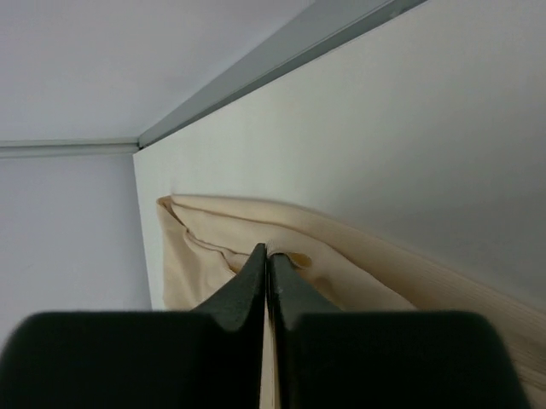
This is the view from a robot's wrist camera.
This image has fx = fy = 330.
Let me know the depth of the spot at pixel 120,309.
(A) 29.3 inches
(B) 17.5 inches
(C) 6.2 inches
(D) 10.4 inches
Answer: A
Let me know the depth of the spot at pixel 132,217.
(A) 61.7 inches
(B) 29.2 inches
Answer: B
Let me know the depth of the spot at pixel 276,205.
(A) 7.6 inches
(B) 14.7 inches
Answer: A
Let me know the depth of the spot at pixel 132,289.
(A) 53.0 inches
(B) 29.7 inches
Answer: B
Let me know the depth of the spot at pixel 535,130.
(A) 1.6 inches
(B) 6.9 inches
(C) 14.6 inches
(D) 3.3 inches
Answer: D
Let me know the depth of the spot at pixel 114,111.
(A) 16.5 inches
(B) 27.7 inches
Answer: A
